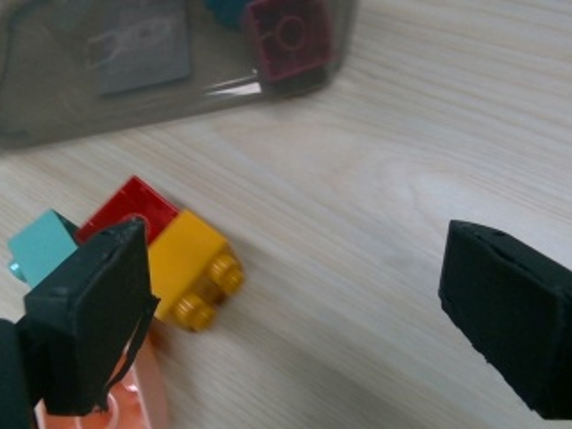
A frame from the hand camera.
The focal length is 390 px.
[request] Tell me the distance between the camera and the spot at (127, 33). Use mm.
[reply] 207
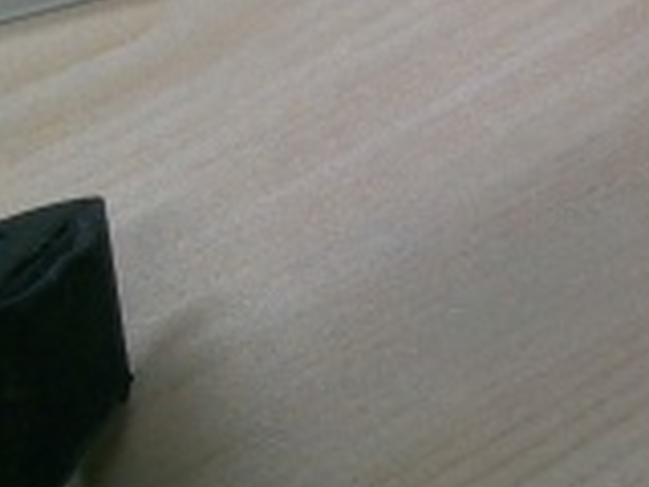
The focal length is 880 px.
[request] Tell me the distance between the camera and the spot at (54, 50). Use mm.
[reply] 126
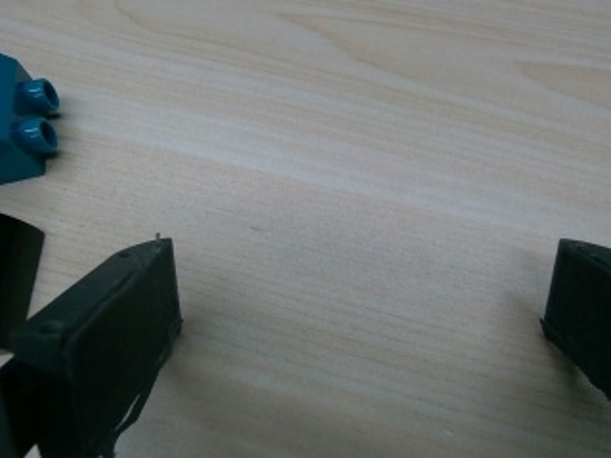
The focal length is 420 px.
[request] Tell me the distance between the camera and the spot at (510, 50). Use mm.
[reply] 141
